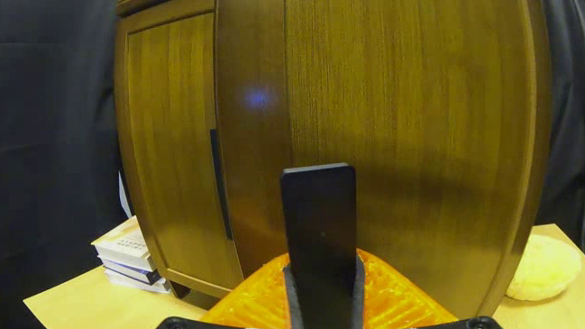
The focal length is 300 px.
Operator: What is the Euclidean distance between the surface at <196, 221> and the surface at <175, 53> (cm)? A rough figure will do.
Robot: Close to 25 centimeters.
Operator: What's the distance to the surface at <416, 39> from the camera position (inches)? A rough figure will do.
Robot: The camera is 6 inches from the surface at <416, 39>.
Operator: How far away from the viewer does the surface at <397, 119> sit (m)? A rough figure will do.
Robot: That's 0.16 meters.
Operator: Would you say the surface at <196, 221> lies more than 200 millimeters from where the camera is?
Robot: Yes.
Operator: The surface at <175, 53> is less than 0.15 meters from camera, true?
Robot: No.
